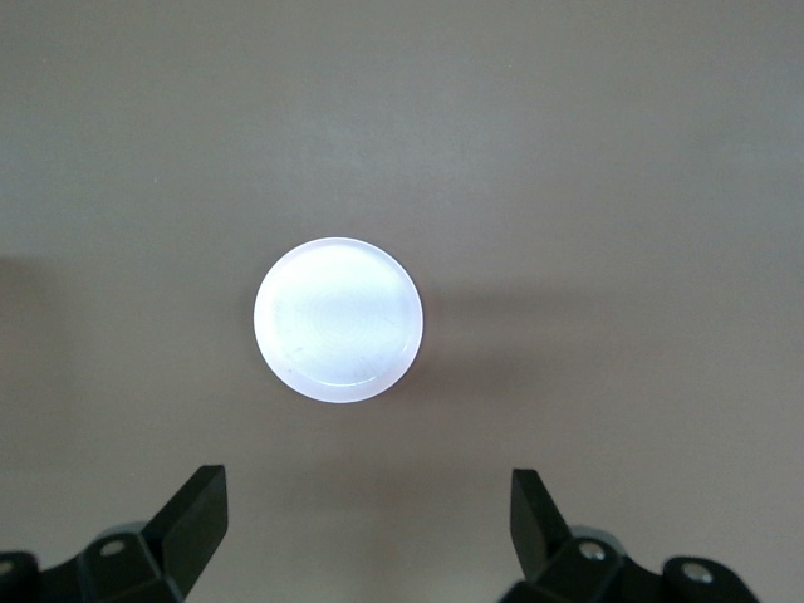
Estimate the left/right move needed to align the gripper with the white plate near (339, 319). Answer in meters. Approximately 0.059 m to the left.
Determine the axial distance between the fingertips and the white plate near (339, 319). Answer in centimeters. I'd say 38.6 cm.
